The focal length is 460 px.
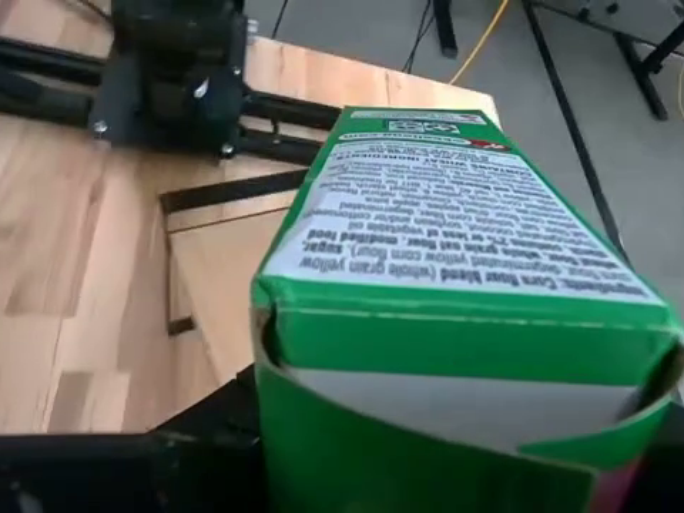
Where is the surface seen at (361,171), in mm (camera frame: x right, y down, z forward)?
(3, -14, 77)

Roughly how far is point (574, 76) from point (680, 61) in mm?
1244

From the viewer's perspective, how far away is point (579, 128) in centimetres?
224.1

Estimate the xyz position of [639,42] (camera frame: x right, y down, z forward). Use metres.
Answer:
(1.936, -1.398, 2.880)

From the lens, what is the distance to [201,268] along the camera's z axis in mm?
245

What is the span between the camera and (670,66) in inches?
115.96

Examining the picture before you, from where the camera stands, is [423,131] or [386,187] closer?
[386,187]

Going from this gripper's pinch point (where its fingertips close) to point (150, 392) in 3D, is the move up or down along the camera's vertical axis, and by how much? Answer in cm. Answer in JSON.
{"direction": "down", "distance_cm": 8.1}

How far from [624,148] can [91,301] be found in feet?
8.50

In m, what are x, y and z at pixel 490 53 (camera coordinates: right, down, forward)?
(0.768, -1.044, 2.333)

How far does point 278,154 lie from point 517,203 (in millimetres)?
436

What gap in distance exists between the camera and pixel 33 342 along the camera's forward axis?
340mm

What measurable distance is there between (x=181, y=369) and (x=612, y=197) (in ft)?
7.21

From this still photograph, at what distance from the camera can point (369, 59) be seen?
1984 mm

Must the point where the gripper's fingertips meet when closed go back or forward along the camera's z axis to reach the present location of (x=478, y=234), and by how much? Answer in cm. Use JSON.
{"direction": "back", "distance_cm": 5.1}

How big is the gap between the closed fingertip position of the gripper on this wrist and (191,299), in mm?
157

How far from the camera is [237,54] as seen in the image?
0.47m

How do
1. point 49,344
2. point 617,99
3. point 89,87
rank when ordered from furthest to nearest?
1. point 617,99
2. point 89,87
3. point 49,344

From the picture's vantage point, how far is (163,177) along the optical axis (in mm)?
436

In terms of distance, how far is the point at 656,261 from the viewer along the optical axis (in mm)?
1927

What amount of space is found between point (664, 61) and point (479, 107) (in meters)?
3.17

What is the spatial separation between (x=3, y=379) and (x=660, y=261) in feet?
7.50

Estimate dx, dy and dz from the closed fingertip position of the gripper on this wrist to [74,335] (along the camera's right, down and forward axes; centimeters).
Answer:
(-21.3, 3.9, 24.2)

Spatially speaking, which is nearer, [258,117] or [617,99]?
[258,117]

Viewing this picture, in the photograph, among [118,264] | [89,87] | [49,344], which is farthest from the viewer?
[89,87]

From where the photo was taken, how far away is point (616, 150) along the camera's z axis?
2249 millimetres

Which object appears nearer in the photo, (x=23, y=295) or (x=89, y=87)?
(x=23, y=295)
